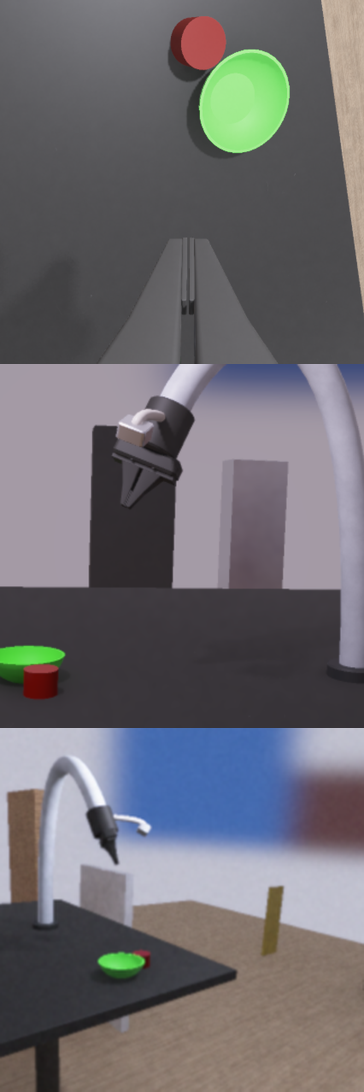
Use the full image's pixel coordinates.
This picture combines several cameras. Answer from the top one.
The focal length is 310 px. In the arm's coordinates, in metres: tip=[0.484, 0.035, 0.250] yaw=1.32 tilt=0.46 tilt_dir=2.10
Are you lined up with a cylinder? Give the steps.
Cylinder: pixel (198, 42)
Where the gripper would land: (106, 104)
Offset right in the picture ≈ 0.091 m
Offset up in the picture ≈ 0.060 m
Picture right, in the arm's axes = (cos(yaw), sin(yaw)) = (cos(1.32), sin(1.32)) = (0.248, 0.969)
Picture up, in the arm's axes = (-sin(yaw), cos(yaw)) = (-0.969, 0.248)
Move = offset right × picture right + offset up × picture up = 0.091 × (0.248, 0.969) + 0.060 × (-0.969, 0.248) = (-0.036, 0.103) m
New position = tip + move = (0.484, 0.035) + (-0.036, 0.103) = (0.448, 0.138) m
Distance to move = √((-0.036)² + 0.103²) = 0.109 m
Lined up (within 0.02 m)? 0.109 ≥ 0.02, so no
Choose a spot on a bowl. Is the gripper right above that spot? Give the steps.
Bowl: pixel (243, 101)
Where the gripper would land: (106, 104)
Offset right in the picture ≈ 0.166 m
Offset up in the picture ≈ -0.006 m
Picture right, in the arm's axes = (cos(yaw), sin(yaw)) = (cos(1.32), sin(1.32)) = (0.248, 0.969)
Picture up, in the arm's axes = (-sin(yaw), cos(yaw)) = (-0.969, 0.248)
Move = offset right × picture right + offset up × picture up = 0.166 × (0.248, 0.969) + (-0.006) × (-0.969, 0.248) = (0.047, 0.159) m
New position = tip + move = (0.484, 0.035) + (0.047, 0.159) = (0.531, 0.194) m
Distance to move = √(0.047² + 0.159²) = 0.166 m
Lined up (within 0.02 m)? 0.166 ≥ 0.02, so no
